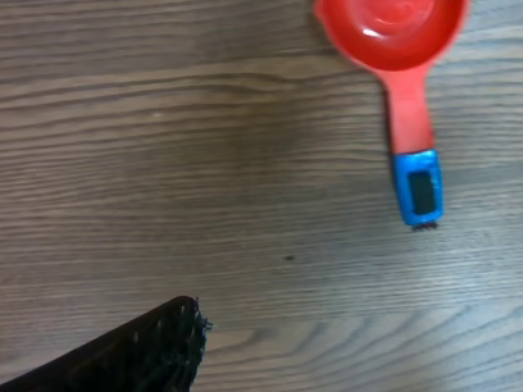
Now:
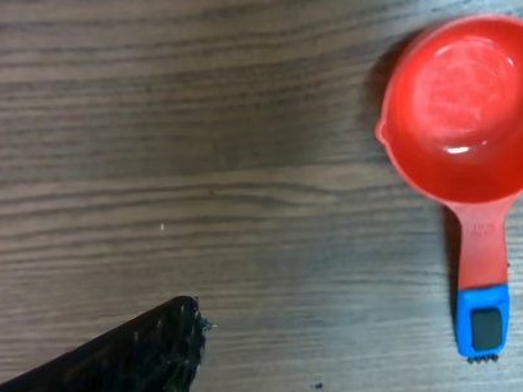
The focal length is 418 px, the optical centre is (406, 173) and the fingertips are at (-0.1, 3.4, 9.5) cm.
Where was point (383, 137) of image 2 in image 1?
[320, 13]
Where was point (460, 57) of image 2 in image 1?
out of view
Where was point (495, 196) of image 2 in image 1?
[413, 64]
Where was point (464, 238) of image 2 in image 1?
[393, 105]
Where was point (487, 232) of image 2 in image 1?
[411, 98]
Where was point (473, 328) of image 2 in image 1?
[411, 191]
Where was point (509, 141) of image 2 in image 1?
[423, 20]
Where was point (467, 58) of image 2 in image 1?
out of view
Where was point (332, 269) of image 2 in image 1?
[297, 149]
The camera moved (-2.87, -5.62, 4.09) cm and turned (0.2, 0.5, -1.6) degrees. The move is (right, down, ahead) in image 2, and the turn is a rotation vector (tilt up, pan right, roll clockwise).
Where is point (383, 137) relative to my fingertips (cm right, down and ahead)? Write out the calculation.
Same point in image 1: (320, 13)
Lens distortion: small
With the camera's turn undone = (320, 13) rotated by (-0.2, -0.5, 1.6) degrees = (321, 12)
Shift in y = 12 − 137 = -125 px
Pixels from centre = 12 − 173 = -161 px
Depth = (focal length × move down − pixels from centre × move ahead) / shift = (418 × (-5.62) − (-161) × 4.09) / (-125) = (-2349.16 − (-658.49)) / (-125) = -1690.67 / (-125) = 13.5 cm
Right of the camera = (x − centre x) × depth / focal length = (383 − 406) × 13.5 / 418 = -0.7 cm
Down from the camera = (y − centre y) × depth / focal length = (137 − 173) × 13.5 / 418 = -1.2 cm
From the fingertips = (right, down, depth) − fingertips = (-0.7, -1.2, 13.5) − (-0.1, 3.4, 9.5) = (-0.6, -4.6, 4.0) cm
Between the fingers? no
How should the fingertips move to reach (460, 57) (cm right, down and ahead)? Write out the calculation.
Same point in image 1: out of view, so can't triangulate
Depth by eye ≈ 14.8 cm
Right of the camera = (x − centre x) × depth / focal length = (460 − 406) × 14.8 / 418 = 1.9 cm
Down from the camera = (y − centre y) × depth / focal length = (57 − 173) × 14.8 / 418 = -4.1 cm
From the fingertips = (right, down, depth) − fingertips = (1.9, -4.1, 14.8) − (-0.1, 3.4, 9.5) = (2.0, -7.5, 5.3) cm
Between the fingers? no
